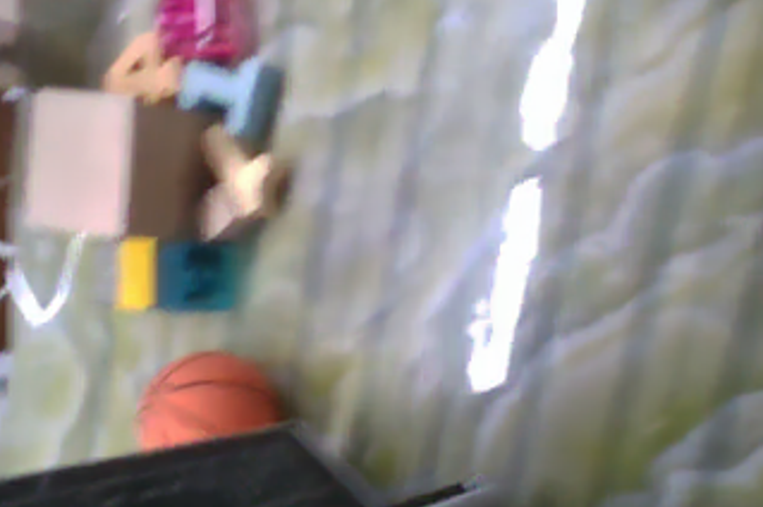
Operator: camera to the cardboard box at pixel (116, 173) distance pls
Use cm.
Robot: It's about 47.4 centimetres away.
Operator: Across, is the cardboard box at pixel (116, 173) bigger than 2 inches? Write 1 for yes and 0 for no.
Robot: 1
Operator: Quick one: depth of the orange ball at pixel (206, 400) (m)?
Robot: I'd say 0.465 metres.
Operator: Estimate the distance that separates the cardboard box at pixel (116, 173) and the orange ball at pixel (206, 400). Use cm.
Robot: Roughly 10.8 centimetres.
